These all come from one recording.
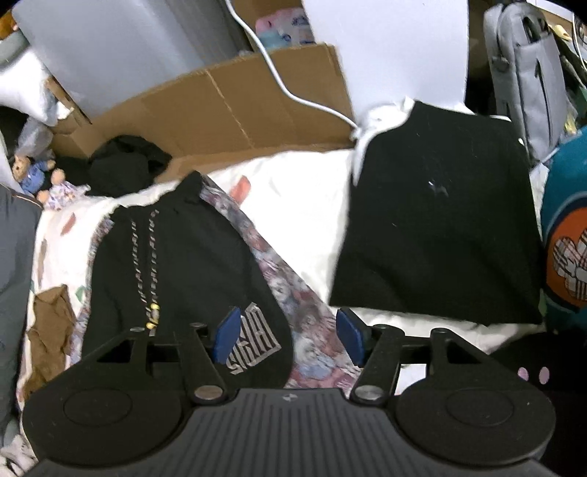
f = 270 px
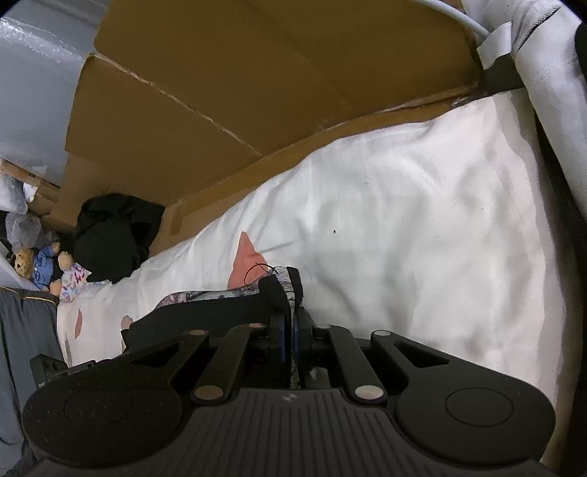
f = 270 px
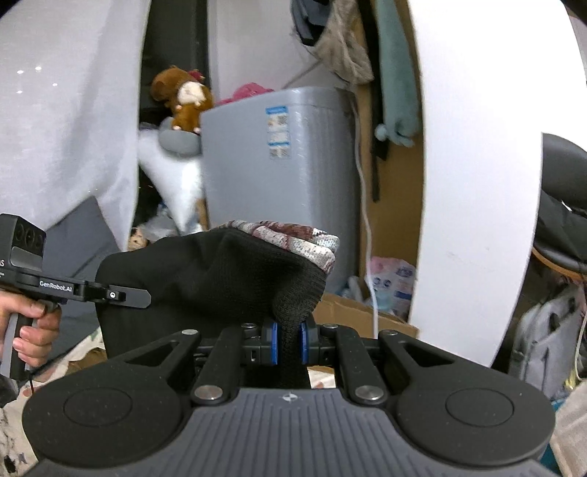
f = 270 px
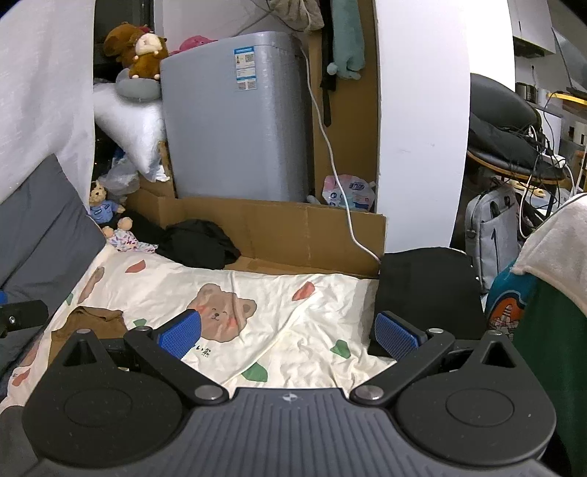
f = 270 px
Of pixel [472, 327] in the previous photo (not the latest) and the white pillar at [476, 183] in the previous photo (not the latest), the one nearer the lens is the white pillar at [476, 183] in the previous photo (not the latest).
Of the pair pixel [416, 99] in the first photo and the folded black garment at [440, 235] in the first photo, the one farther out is pixel [416, 99] in the first photo.
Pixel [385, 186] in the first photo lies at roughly 33.4 cm from the camera.
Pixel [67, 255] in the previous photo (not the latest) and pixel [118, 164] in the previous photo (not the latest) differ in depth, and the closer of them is pixel [67, 255] in the previous photo (not the latest).
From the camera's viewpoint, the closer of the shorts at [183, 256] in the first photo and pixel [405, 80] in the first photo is pixel [405, 80] in the first photo.
